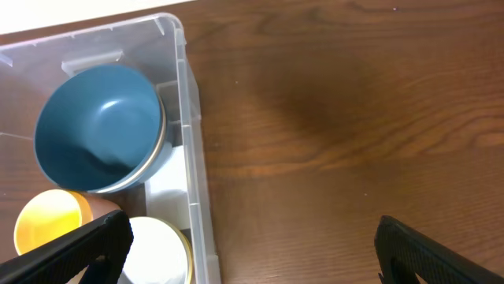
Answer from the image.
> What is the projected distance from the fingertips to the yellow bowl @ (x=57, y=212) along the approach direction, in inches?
About 6.3 inches along the axis.
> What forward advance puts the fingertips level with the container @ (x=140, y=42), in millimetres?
279 millimetres ahead.
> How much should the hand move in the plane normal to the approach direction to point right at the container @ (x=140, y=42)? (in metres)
Go 0.143 metres left and 0.050 metres up.
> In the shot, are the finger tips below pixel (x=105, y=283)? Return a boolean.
False.
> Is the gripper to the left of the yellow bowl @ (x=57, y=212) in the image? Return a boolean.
False
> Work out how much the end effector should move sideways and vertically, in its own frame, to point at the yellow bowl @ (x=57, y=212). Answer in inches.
It's 8.9 inches left and 5.0 inches down.
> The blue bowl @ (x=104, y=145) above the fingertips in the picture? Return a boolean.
True.
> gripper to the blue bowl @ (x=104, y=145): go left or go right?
Confirmed: left.
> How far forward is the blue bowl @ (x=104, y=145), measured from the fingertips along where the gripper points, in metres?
About 0.267 metres.
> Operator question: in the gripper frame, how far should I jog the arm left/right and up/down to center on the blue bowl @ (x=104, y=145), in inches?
Go 8.6 inches left and 3.6 inches down.
